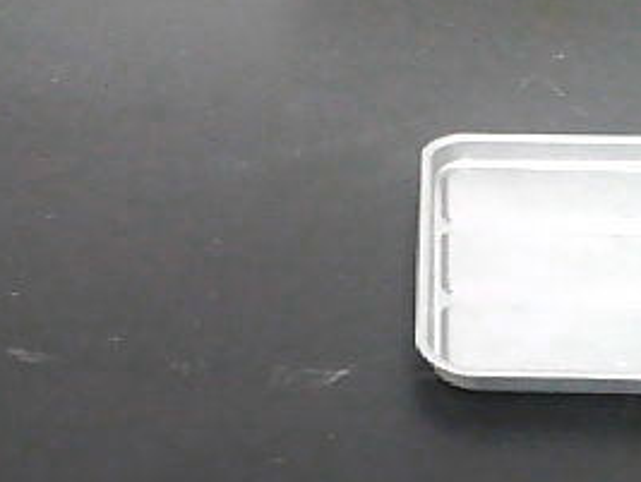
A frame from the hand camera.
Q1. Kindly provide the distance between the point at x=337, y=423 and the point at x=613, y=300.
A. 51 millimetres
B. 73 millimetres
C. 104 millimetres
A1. C

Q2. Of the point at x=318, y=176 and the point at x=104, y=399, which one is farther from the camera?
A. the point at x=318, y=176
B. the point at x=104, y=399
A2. A

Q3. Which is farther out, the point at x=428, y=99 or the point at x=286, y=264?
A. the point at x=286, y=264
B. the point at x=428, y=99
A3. B

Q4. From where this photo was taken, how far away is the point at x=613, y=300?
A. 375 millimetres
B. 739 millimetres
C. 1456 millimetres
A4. A

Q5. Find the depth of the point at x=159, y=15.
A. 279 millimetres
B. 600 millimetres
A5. B

